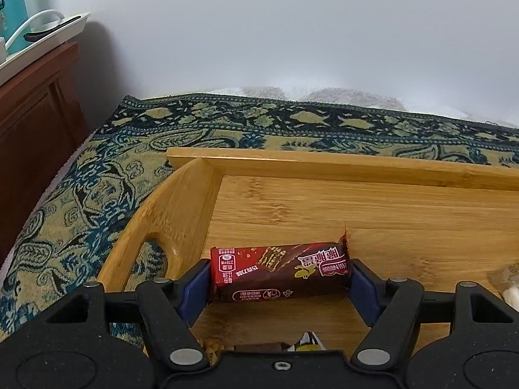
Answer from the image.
Using clock directions with 12 straight ahead, is the bamboo tray at x=368, y=170 nearer 9 o'clock or 3 o'clock for someone in front of the camera facing it?
A) 3 o'clock
B) 9 o'clock
Answer: B
If an object at the centre and the bamboo tray at x=368, y=170 were listed from right to left, would the bamboo tray at x=368, y=170 be listed after or before the centre object?
A) after
B) before
Answer: B
